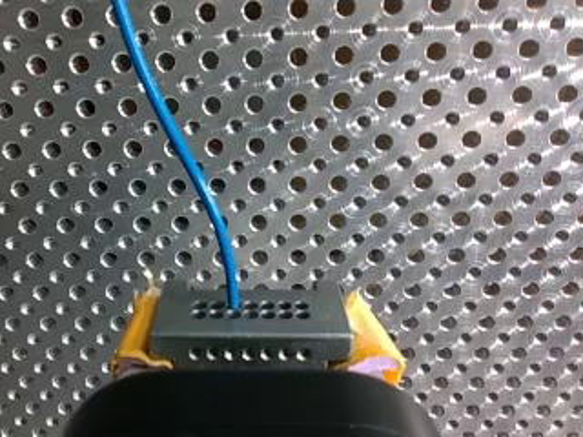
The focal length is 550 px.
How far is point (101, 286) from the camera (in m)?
0.300
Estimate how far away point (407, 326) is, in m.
0.302
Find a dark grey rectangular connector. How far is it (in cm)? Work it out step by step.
Pixel: (286, 330)
Edge pixels: (153, 325), (348, 325)
Span in pixels = 348 - 153 = 195 px
Physical span ~ 4.3 cm
Distance from the camera = focal length * physical span / span in pixels = 550 * 4.3 / 195 = 12.1 cm
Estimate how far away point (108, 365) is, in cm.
32.7
